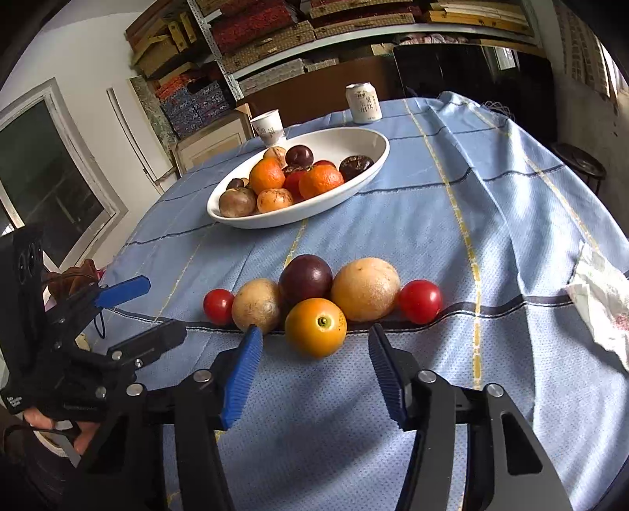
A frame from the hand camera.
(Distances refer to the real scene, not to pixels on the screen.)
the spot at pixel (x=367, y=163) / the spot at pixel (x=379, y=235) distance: 9.9 cm
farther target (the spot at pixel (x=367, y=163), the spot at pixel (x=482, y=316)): The spot at pixel (x=367, y=163)
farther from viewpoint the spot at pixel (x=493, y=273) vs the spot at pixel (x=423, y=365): The spot at pixel (x=493, y=273)
